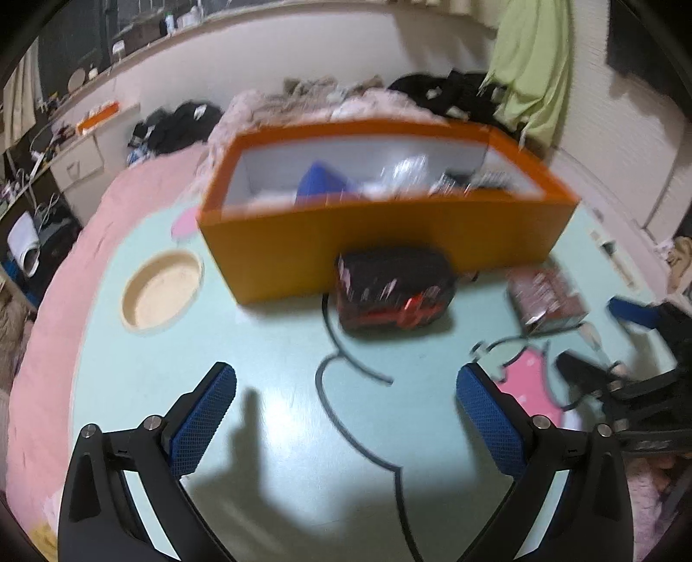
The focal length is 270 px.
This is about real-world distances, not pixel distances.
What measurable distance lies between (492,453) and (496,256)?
5.01 inches

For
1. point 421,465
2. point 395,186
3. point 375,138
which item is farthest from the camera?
point 395,186

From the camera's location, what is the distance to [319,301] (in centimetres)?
16.1

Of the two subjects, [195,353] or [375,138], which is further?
[375,138]

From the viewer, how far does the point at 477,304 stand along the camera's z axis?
0.508ft

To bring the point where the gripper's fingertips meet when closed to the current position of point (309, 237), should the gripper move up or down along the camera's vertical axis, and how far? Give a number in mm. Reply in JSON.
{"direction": "up", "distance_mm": 59}

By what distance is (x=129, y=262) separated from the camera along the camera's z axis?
19.5 centimetres

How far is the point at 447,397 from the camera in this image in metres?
0.121

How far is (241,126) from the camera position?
0.780 m

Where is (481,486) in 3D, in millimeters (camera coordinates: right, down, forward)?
(67, 96, 89)

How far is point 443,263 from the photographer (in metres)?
0.122

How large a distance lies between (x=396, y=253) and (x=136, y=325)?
194mm

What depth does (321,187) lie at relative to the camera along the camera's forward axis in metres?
0.150

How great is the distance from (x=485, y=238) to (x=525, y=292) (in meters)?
0.042

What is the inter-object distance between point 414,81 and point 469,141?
1082 millimetres

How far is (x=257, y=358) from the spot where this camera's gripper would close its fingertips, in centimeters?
4.9

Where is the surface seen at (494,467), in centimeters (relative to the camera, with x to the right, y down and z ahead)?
(7.5, 8.9, 9.4)

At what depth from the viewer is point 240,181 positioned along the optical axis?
178mm

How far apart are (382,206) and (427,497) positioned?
0.443 feet

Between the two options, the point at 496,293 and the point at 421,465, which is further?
the point at 496,293

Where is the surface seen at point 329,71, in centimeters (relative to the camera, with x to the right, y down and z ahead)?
(-6.5, -98.7, 89.9)

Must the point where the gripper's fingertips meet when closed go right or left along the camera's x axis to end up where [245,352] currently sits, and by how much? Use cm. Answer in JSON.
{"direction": "left", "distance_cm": 5.6}

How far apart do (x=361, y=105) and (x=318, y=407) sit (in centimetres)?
55.8

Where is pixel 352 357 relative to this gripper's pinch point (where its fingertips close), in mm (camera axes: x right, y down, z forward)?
(5, 1, 8)

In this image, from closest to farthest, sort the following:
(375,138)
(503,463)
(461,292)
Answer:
1. (503,463)
2. (461,292)
3. (375,138)

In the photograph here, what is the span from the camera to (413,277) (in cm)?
11.6

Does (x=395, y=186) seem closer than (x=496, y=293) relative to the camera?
No
